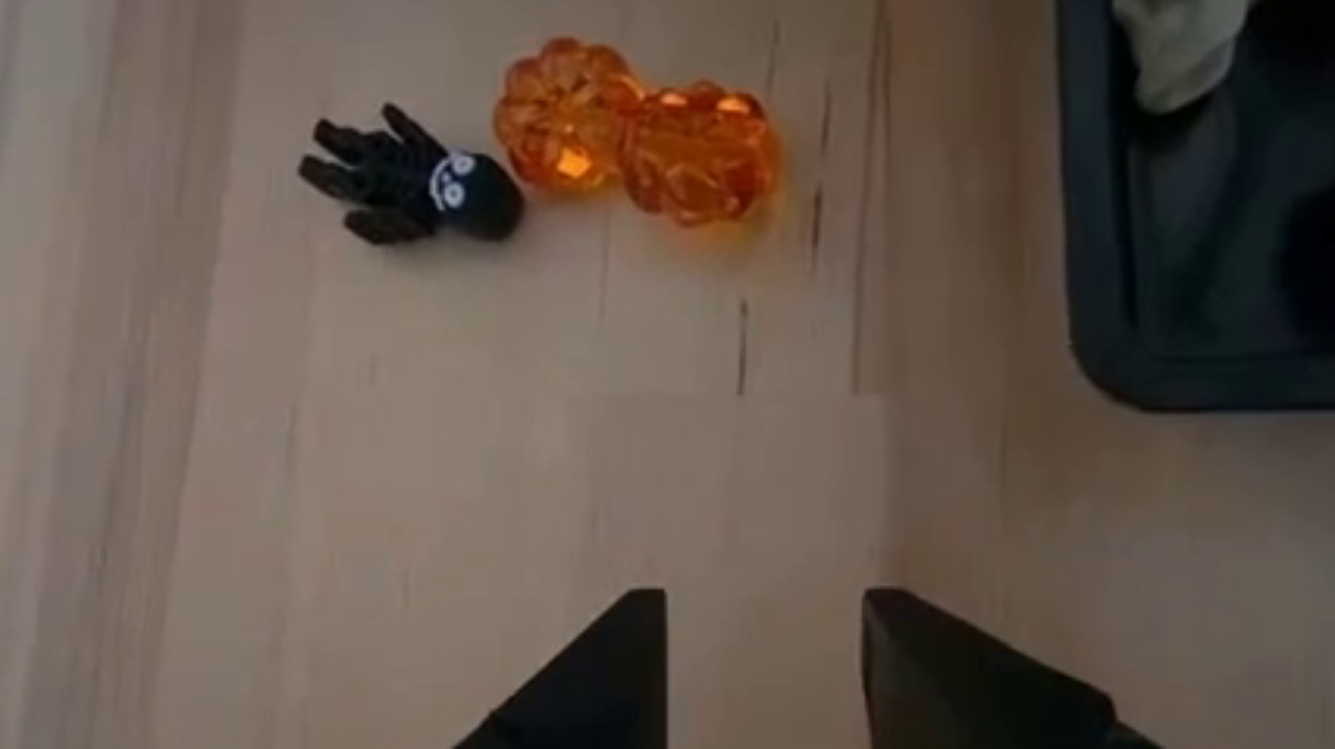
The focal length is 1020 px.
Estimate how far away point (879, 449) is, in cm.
14.3
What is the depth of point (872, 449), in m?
0.143
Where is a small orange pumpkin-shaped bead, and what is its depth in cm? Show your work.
Location: (568, 101)
Endpoints: (540, 186), (587, 46)
Span in the image = √((587 − 540)² + (186 − 46)²) = 148 px
Actual span ≈ 2.3 cm
Depth = focal length × actual span / span in the image = 1020 × 2.3 / 148 = 15.9 cm
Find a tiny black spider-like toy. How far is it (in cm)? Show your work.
Location: (415, 186)
Endpoints: (379, 244), (435, 142)
Span in the image = √((435 − 379)² + (244 − 142)²) = 116 px
Actual span ≈ 1.8 cm
Depth = focal length × actual span / span in the image = 1020 × 1.8 / 116 = 15.8 cm
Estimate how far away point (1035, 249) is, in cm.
14.3
